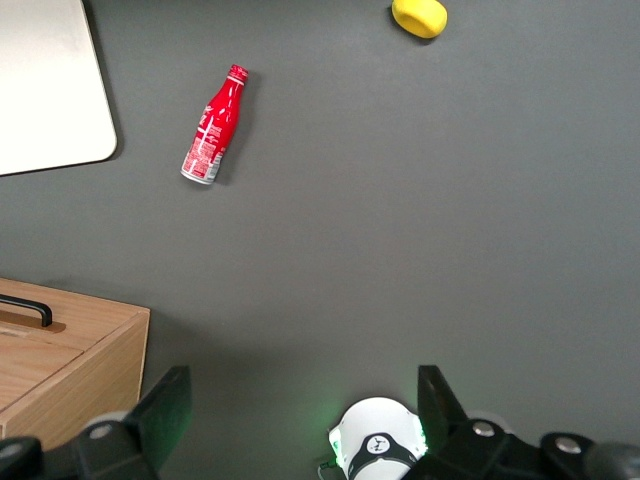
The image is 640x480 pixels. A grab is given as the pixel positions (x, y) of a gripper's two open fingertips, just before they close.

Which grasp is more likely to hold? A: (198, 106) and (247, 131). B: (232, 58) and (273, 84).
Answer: A

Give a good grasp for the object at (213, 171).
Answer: [[196, 120], [238, 146]]

